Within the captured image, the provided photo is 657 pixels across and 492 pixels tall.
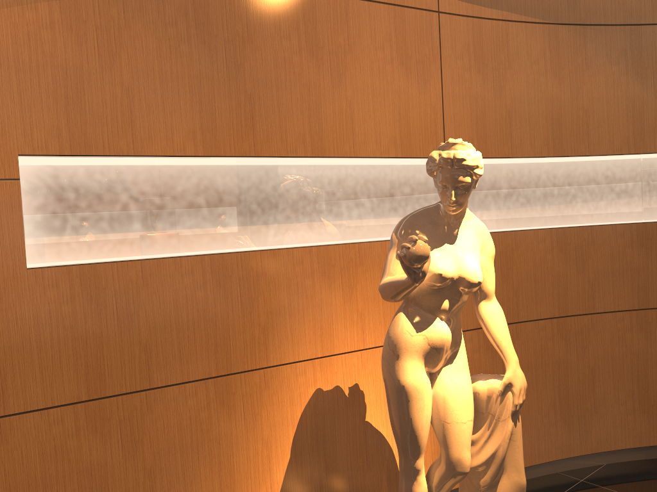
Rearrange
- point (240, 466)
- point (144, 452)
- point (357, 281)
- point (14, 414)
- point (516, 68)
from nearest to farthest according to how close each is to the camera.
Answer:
1. point (14, 414)
2. point (144, 452)
3. point (240, 466)
4. point (357, 281)
5. point (516, 68)

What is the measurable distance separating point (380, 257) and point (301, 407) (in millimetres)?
797

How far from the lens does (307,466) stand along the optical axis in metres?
2.59

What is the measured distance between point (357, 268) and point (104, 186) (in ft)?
3.86

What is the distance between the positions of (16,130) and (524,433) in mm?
2914

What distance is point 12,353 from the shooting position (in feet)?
6.61

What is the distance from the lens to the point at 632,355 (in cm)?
338

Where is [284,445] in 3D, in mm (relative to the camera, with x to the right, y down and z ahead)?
(-195, 889, 2530)

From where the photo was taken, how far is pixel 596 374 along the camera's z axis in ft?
11.0

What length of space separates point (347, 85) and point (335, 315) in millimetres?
1077

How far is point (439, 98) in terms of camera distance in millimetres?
2926

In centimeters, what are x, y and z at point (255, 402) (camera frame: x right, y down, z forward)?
(-32, 68, 246)

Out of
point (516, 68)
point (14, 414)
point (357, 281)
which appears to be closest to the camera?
point (14, 414)

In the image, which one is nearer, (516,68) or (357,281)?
(357,281)

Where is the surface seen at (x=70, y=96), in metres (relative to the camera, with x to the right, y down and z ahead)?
(-0.95, -0.55, 2.09)

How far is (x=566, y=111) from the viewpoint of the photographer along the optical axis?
3.24 meters

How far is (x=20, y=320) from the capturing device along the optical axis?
203 cm

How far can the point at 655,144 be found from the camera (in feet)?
10.9

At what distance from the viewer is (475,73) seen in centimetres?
303

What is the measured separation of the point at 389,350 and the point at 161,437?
0.98 m

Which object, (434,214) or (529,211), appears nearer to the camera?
(434,214)

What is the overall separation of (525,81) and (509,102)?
166mm

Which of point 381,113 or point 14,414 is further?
point 381,113
